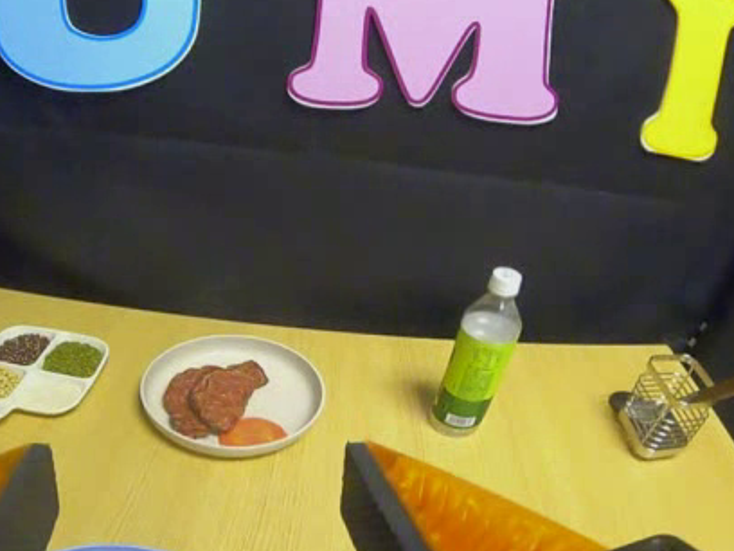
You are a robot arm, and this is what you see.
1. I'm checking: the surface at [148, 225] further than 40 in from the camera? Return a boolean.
False
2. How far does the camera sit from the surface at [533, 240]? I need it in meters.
About 0.807 m.
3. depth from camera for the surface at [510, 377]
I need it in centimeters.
About 73.0 cm.
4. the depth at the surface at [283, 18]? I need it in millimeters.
About 627 mm.
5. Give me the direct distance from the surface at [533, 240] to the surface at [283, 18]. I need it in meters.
About 0.469 m.
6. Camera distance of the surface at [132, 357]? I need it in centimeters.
About 67.2 cm.
